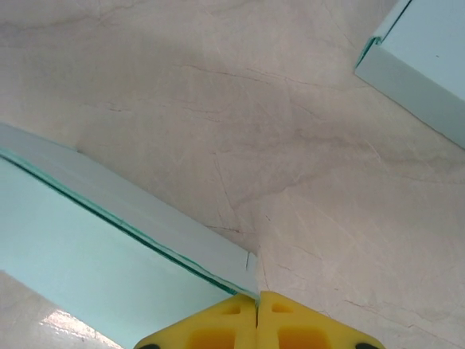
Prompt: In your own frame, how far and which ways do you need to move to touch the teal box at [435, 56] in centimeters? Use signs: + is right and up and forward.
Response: (11.0, 6.3, 13.9)

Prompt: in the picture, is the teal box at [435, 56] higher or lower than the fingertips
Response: higher

